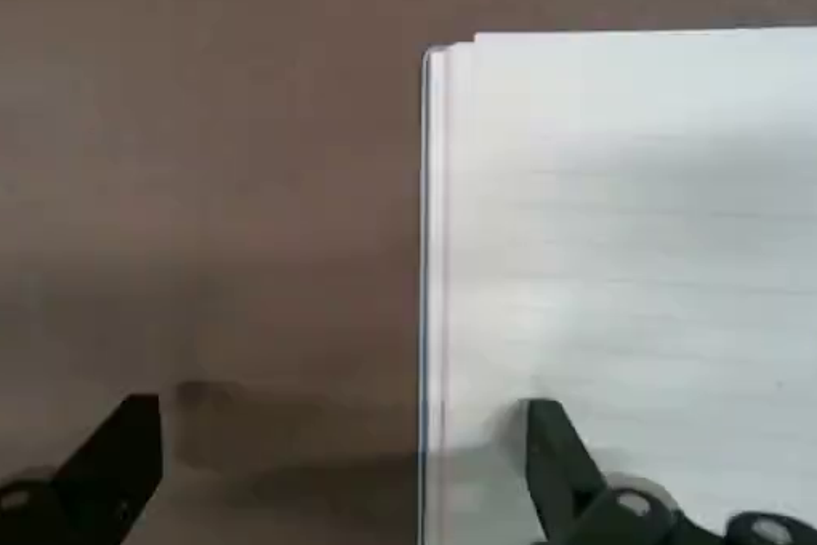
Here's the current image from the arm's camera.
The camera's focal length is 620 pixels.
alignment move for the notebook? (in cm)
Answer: 7.0 cm right, then 5.2 cm up
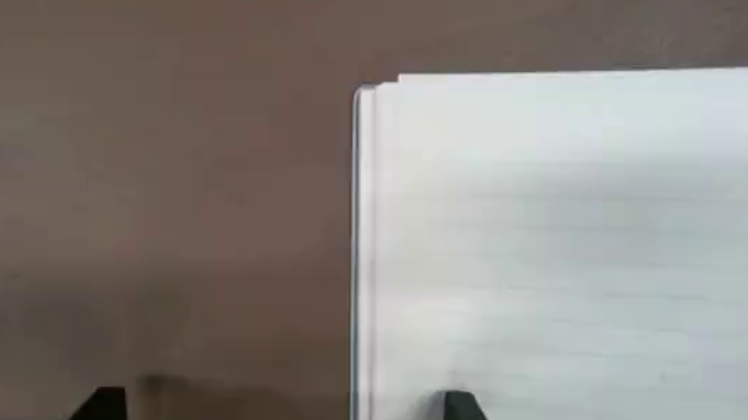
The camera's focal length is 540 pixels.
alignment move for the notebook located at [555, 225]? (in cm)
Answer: 7.0 cm right, then 5.2 cm up
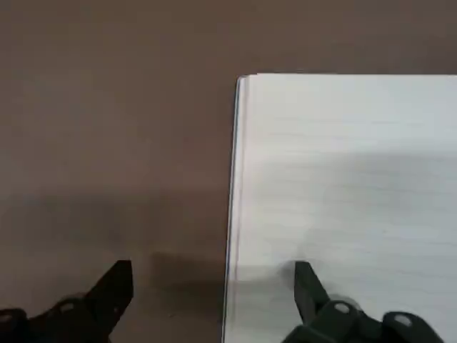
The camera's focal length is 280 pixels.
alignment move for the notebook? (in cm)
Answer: 6.9 cm right, then 5.5 cm up
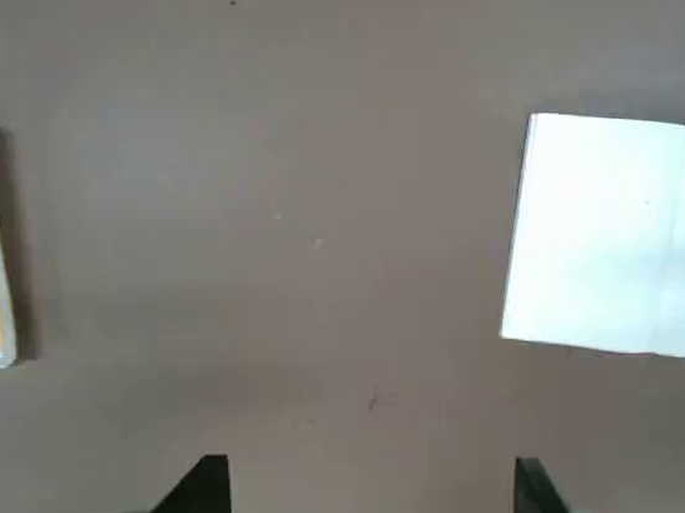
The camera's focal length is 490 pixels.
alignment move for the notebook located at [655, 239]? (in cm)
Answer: 23.9 cm right, then 7.4 cm up
